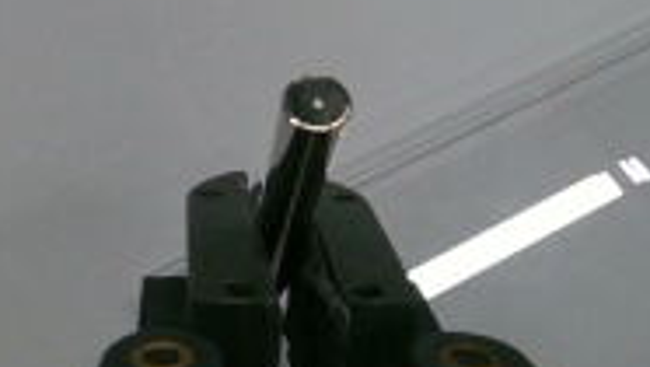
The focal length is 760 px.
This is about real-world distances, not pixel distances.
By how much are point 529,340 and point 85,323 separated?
76 mm

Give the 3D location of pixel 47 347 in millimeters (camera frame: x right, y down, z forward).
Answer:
(-47, 28, 121)

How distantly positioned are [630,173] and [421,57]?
0.04 metres

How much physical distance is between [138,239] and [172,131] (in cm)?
2.3

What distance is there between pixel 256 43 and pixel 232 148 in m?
0.03

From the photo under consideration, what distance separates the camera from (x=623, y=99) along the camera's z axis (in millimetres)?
163

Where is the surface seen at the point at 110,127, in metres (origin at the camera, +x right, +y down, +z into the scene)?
(-0.041, -0.011, 0.141)

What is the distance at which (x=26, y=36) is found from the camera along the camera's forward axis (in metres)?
0.15

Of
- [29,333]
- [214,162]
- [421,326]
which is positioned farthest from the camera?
[214,162]

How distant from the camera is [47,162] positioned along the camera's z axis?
0.446 feet

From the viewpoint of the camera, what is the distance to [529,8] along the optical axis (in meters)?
0.17

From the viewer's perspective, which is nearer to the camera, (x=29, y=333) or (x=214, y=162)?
(x=29, y=333)

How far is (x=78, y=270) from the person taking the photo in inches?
5.04

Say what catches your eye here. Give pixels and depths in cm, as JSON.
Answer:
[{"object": "slim dark cylinder", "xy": [312, 120], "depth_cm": 7.6}]

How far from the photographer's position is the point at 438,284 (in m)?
0.14

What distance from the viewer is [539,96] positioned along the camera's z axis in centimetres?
16.0

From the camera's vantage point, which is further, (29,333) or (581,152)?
(581,152)

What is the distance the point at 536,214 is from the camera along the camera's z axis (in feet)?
0.49
